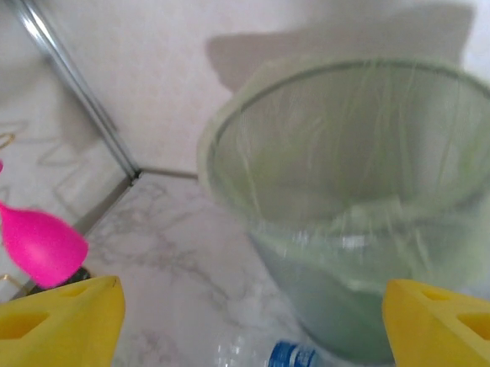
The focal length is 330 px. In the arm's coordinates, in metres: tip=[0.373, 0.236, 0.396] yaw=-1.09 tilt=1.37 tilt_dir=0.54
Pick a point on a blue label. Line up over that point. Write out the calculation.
Blue label: at (288, 354)
Spot straight below the gripper: below the image
Error right in the image ≈ -0.049 m
Error up in the image ≈ 0.120 m
Image right, in the arm's axes = (cos(yaw), sin(yaw)) = (cos(-1.09), sin(-1.09)) = (0.462, -0.887)
Image up, in the arm's axes = (-sin(yaw), cos(yaw)) = (0.887, 0.462)
Move = error right * image right + error up * image up = -0.049 * (0.462, -0.887) + 0.120 * (0.887, 0.462) = (0.084, 0.099) m
Goal = tip + move = (0.373, 0.236) + (0.084, 0.099) = (0.457, 0.335) m
Length of the move = sqrt(0.084^2 + 0.099^2) = 0.130 m
Lined up before moving (within 0.02 m)? 0.130 >= 0.02, so no
